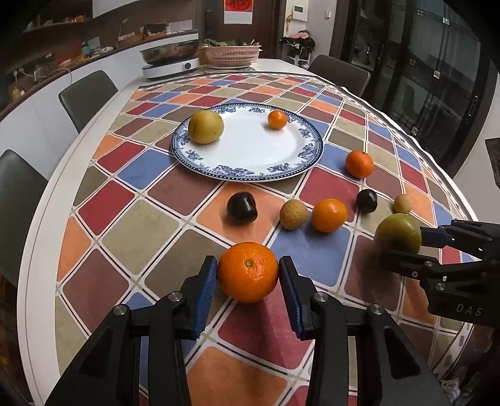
Q1. Scanning the photo from top to bottom, do you reach the large orange at 248,271 after the yellow fruit at 206,126?
A1. yes

Q2. To get the green fruit at 398,233 centred in the shot as soon as possible, should the camera turn right or left?
A2. right

Q3. With y growing downward, would a filter keeping objects whose y is greater than the y of the large orange at 248,271 keep the small orange at 277,119?
A3. no

Q4. Which way in the image would the large orange at 248,271 need to slide to cover the green fruit at 398,233, right or left?
A4. right

Q5. A gripper starting at the camera moves straight at a fixed speed. Which of the green fruit at 398,233 or the yellow fruit at 206,126 takes more time to reach?
A5. the yellow fruit

Q6. If the small orange at 277,119 and the green fruit at 398,233 were lined up directly in front of the lens without changing how far each is from it, which would be at least partly hidden, the small orange at 277,119 or the green fruit at 398,233?
A6. the small orange

